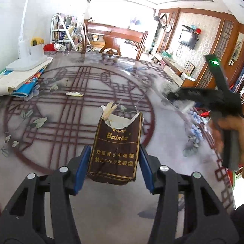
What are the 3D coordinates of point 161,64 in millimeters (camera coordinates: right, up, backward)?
(1234, 1729, -3074)

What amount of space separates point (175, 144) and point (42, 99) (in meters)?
0.359

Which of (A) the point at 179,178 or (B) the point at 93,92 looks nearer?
(A) the point at 179,178

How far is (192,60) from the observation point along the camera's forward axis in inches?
89.63

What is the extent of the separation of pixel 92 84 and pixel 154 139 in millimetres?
247

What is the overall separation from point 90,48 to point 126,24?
12.346ft

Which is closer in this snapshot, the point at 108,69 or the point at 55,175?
the point at 55,175

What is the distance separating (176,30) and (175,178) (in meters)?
4.343

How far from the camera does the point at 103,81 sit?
36.9 centimetres

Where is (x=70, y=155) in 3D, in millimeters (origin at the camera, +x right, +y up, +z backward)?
(-90, -60, -181)

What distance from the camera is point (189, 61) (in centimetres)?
238.5

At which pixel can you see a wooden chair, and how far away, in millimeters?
[115,39], 592 millimeters

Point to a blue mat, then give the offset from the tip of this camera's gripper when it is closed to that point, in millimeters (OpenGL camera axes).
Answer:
(26,90), offset (-262, 119, -105)

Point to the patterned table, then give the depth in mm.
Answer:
[58,116], 229 mm

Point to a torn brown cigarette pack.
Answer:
(115, 148)

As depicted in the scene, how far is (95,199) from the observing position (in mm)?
145

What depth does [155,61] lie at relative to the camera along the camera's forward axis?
3444 millimetres

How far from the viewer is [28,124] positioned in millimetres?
191

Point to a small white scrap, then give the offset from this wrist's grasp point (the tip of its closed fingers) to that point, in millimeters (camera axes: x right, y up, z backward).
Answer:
[74,93], offset (-121, 107, -160)

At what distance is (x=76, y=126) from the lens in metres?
0.226

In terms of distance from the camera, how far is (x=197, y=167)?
22.6cm

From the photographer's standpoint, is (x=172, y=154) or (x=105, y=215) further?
(x=172, y=154)
